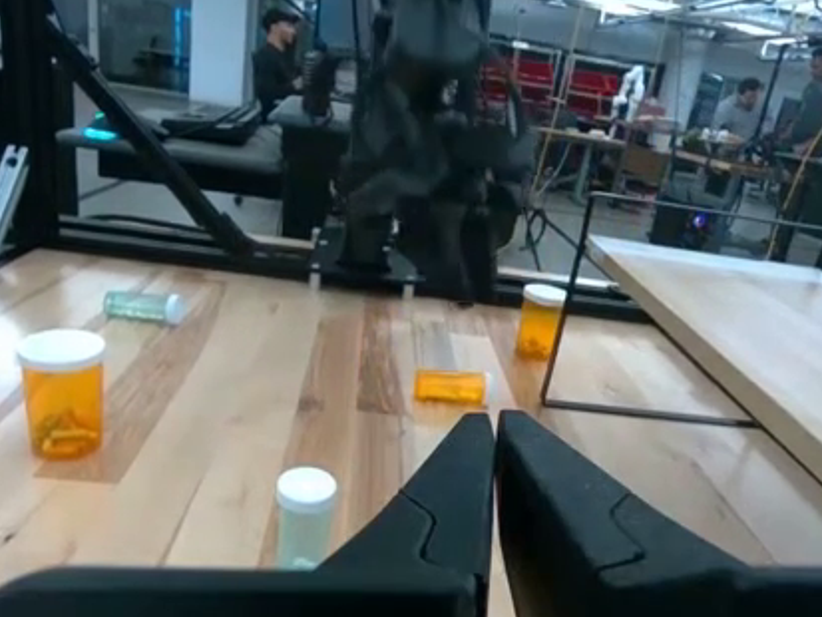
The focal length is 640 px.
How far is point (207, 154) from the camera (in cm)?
108.5
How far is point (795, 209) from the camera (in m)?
4.50
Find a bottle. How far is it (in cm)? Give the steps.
Position in the image: (128, 305)
Edges: (103, 305), (183, 311)
Size in the image = √((183 − 103)² + (311 − 305)²) = 80 px
Actual size ≈ 7.1 cm
Depth = focal length × actual size ÷ size in the image = 640 × 7.1 ÷ 80 = 56.8 cm
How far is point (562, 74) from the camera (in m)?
4.54
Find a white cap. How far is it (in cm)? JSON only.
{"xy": [60, 349], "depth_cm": 36.2}
